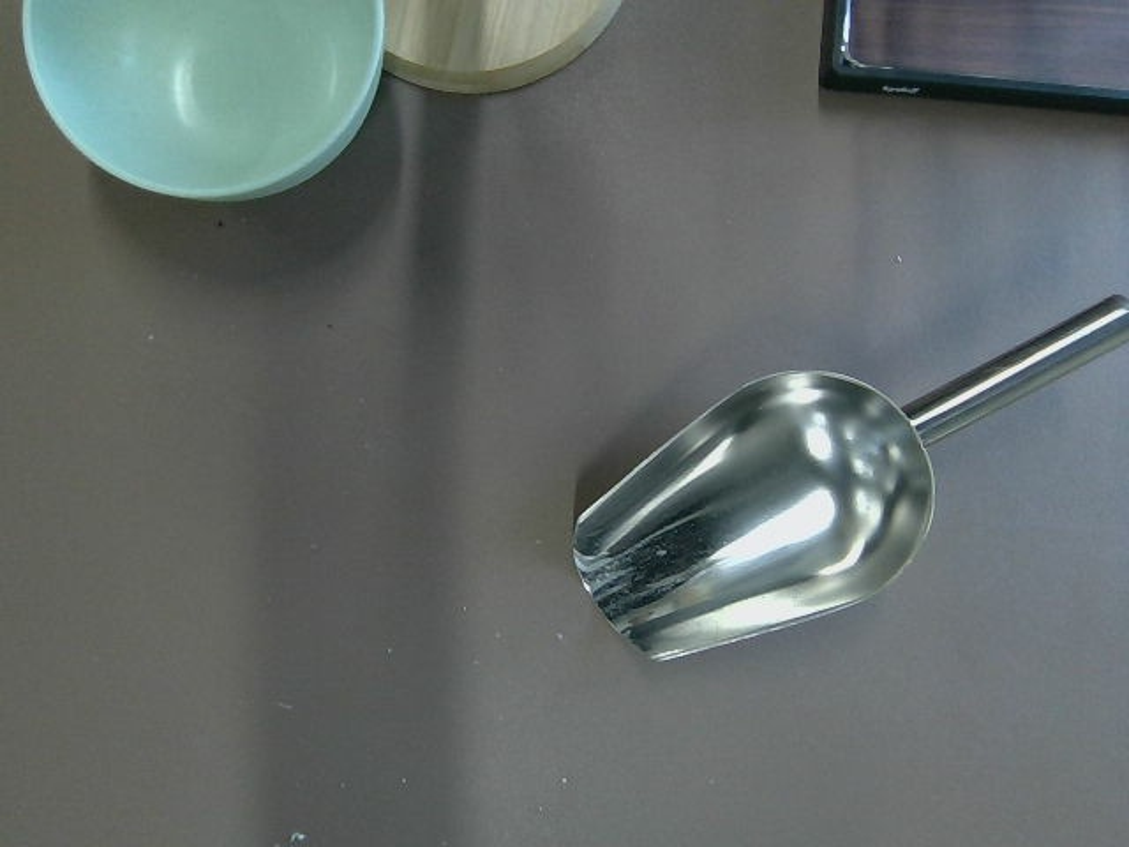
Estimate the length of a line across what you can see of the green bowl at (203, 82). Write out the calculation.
Physical size ≈ 12.2 cm
Edges: (41, 100), (373, 100)
Size in pixels = 373 − 41 = 332 px
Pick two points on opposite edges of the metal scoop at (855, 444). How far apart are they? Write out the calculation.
Physical size ≈ 8.3 cm
Edges: (832, 373), (898, 572)
Size in pixels = √((898 − 832)² + (572 − 373)²) = 210 px
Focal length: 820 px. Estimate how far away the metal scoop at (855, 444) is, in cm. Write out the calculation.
Distance = focal length × physical size / size in pixels = 820 × 8.3 / 210 = 32.4 cm
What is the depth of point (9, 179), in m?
0.36
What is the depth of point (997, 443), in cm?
36.3
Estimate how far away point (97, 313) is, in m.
0.36
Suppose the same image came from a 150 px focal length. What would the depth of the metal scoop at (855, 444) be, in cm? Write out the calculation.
Distance = focal length × physical size / size in pixels = 150 × 8.3 / 210 = 5.9 cm
